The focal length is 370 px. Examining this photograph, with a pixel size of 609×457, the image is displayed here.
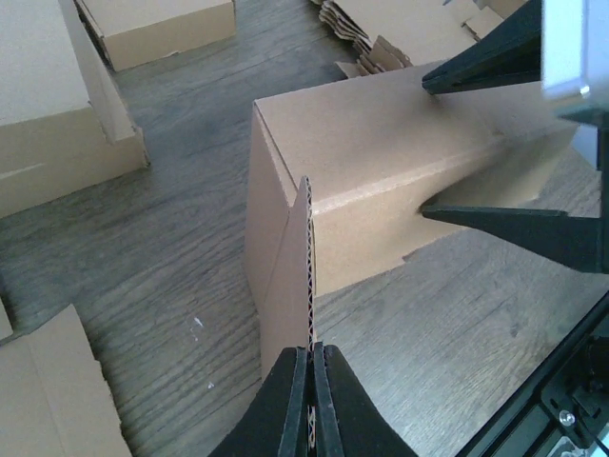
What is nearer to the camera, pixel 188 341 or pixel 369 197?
pixel 369 197

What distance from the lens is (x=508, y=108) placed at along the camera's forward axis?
0.644ft

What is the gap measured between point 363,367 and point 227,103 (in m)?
0.370

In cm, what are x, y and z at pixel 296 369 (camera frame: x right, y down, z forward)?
(-0.3, 2.9, 7.8)

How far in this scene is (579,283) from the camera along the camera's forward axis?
487 millimetres

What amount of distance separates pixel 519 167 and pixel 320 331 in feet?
0.861

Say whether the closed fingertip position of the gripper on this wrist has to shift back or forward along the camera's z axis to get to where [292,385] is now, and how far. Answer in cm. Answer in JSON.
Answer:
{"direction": "back", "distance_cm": 2.4}

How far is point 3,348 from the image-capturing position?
1.114 feet

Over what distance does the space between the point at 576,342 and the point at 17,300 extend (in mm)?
619

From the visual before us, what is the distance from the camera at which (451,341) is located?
42.3cm

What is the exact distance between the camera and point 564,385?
41.5 centimetres

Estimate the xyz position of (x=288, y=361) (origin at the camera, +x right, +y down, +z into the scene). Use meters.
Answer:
(-0.004, 0.028, 0.082)

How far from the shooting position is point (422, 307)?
1.419 ft

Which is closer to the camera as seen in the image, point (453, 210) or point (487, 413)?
point (453, 210)

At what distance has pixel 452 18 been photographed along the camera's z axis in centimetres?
62.3

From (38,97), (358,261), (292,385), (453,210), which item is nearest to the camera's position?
(292,385)

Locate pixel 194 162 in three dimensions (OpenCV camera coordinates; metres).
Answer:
(-0.139, -0.085, 0.453)

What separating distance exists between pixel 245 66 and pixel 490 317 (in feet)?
1.525

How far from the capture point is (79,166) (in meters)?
0.379

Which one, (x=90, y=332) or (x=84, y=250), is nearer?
(x=90, y=332)

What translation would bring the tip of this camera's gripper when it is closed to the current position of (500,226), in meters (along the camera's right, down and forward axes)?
(0.082, -0.037, 0.065)

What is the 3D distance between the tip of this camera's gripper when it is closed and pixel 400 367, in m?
0.340

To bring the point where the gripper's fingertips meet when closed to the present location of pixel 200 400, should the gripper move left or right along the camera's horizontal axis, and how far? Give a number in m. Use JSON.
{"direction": "left", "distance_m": 0.104}

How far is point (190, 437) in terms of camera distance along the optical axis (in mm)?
342

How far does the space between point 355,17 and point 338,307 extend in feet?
1.424

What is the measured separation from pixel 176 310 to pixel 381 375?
22.5cm

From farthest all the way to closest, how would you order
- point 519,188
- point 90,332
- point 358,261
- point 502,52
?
point 90,332
point 519,188
point 358,261
point 502,52
